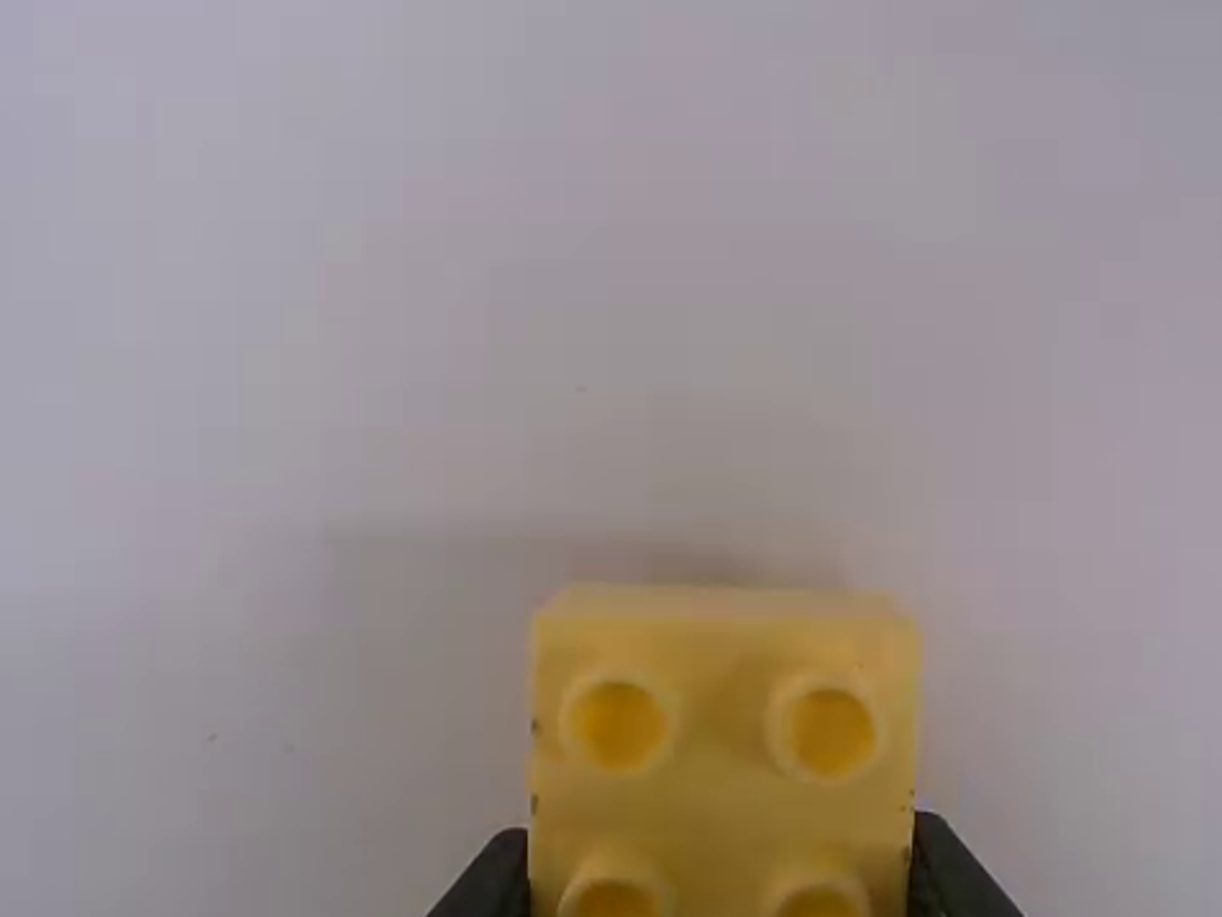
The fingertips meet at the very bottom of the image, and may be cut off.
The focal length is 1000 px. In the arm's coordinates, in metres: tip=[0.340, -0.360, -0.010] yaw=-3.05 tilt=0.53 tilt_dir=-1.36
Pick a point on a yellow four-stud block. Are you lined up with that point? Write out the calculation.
Yellow four-stud block: pixel (723, 828)
Spot straight below the gripper: (715, 879)
Gap right in the image ≈ 0.002 m
Gap up in the image ≈ 0.009 m
Image right, in the arm's axes = (cos(yaw), sin(yaw)) = (cos(-3.05), sin(-3.05)) = (-0.996, -0.091)
Image up, in the arm's axes = (-sin(yaw), cos(yaw)) = (0.091, -0.996)
Move = gap right × image right + gap up × image up = 0.002 × (-0.996, -0.091) + 0.009 × (0.091, -0.996) = (-0.001, -0.009) m
Goal = tip + move = (0.340, -0.360) + (-0.001, -0.009) = (0.339, -0.369) m
Distance to move = √((-0.001)² + (-0.009)²) = 0.009 m
Lined up (within 0.02 m)? 0.009 < 0.02, so yes
